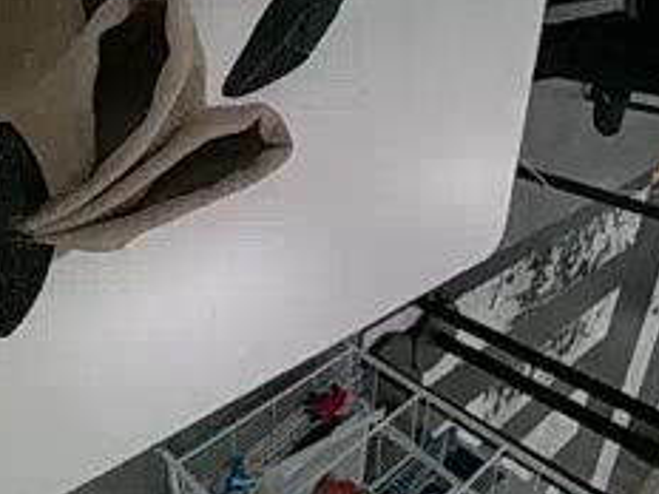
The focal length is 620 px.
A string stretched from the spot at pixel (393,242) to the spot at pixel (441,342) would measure one hundred eighty-eight centimetres.
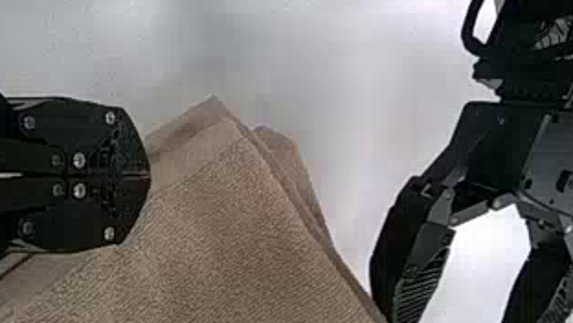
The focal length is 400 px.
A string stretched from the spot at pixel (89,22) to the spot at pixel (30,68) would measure four centimetres.
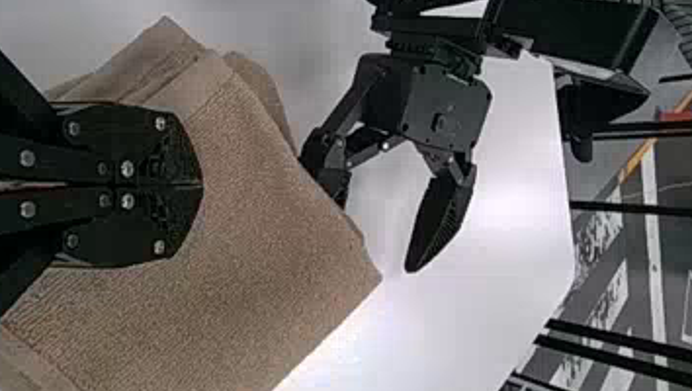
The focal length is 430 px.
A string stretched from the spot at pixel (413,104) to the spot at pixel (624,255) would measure four hundred forty-seven centimetres.
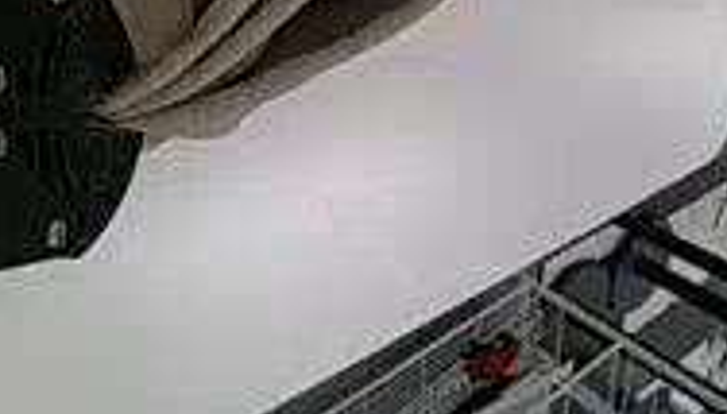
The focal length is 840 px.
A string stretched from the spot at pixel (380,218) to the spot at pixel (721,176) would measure two hundred forty centimetres.
